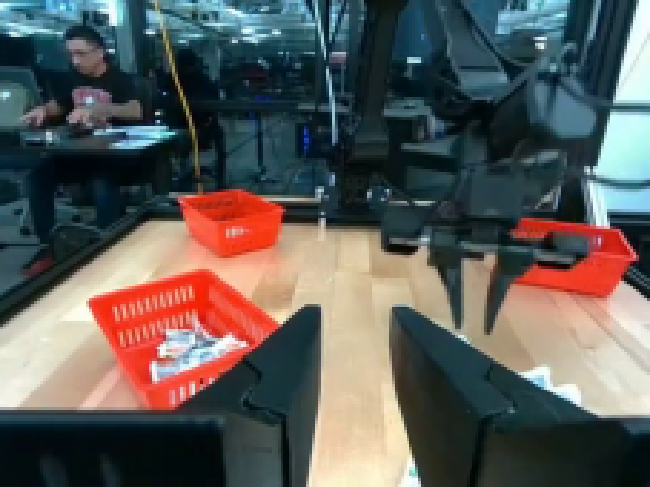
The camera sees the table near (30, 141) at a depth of 192.3 centimeters.
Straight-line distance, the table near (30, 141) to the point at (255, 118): 169.3 centimeters.
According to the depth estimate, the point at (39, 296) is 49.5 centimeters from the camera.
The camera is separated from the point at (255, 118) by 334.0 centimeters.
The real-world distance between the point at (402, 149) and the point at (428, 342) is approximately 115.4 centimeters.
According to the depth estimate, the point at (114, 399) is 34.3 centimeters from the camera.
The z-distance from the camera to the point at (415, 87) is 145.3 centimeters.
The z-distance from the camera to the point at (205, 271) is 43.4 centimeters.
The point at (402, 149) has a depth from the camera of 118.8 centimeters.
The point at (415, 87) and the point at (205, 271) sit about 122.8 centimeters from each other.
